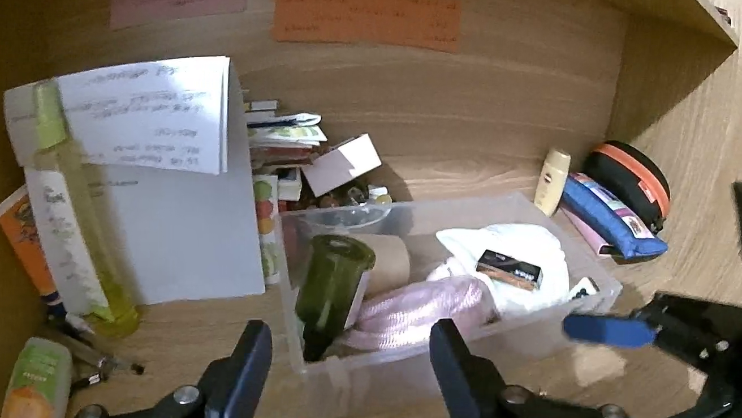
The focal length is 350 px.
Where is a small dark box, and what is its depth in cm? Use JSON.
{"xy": [511, 269], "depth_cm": 23.3}
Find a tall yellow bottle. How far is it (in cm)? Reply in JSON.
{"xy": [70, 224], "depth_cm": 18.8}
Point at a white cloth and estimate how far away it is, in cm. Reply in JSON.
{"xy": [517, 241], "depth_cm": 25.7}
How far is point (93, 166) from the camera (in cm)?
21.4
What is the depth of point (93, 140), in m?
0.183
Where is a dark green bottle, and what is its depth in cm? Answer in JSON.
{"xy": [333, 277], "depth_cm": 20.1}
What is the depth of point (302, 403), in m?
0.225
